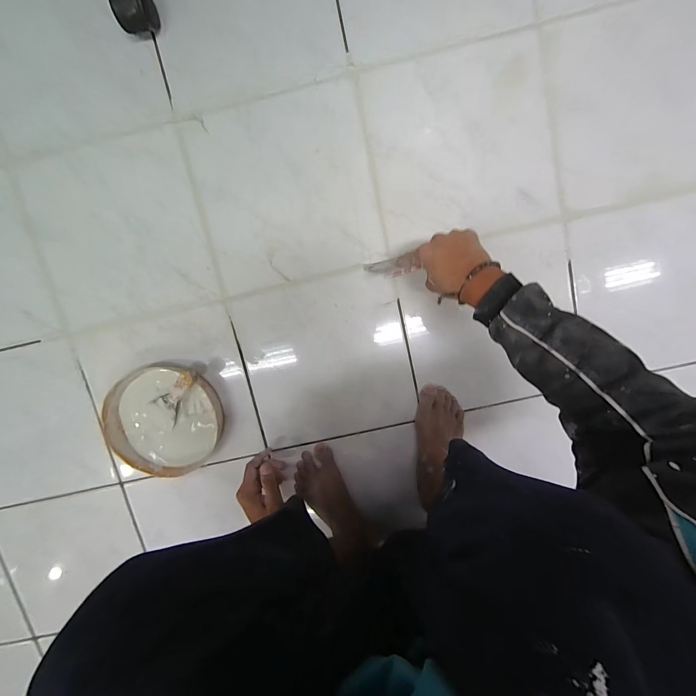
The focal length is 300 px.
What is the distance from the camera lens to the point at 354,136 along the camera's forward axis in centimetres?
50.7

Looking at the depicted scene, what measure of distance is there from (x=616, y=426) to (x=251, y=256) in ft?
1.76

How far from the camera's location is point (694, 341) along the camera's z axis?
548 mm

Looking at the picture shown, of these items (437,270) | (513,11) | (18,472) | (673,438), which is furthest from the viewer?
(18,472)

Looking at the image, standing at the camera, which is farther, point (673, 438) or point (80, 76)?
point (80, 76)

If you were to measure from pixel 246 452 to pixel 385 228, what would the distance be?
482 mm

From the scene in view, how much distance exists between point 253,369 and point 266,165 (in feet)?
1.17

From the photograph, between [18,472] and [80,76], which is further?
[18,472]

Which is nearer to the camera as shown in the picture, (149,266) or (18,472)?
(149,266)

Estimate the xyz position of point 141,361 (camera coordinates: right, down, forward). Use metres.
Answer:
(-0.384, 0.025, 0.565)

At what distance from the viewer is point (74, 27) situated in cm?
50.2

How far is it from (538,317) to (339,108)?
18.05 inches

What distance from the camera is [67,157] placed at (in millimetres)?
516

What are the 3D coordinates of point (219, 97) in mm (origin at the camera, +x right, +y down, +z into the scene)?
(-212, -411, 500)

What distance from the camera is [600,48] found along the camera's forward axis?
0.47 meters

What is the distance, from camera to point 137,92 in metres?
0.51

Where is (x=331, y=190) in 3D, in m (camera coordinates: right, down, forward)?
(-0.028, -0.270, 0.520)

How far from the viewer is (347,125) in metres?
0.51

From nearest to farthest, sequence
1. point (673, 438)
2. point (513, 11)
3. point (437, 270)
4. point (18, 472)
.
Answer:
point (673, 438) → point (437, 270) → point (513, 11) → point (18, 472)

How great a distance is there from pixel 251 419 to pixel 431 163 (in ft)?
1.82

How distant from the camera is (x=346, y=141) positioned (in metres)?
0.51

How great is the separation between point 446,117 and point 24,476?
103.3 cm

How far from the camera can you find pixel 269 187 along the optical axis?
0.52 m
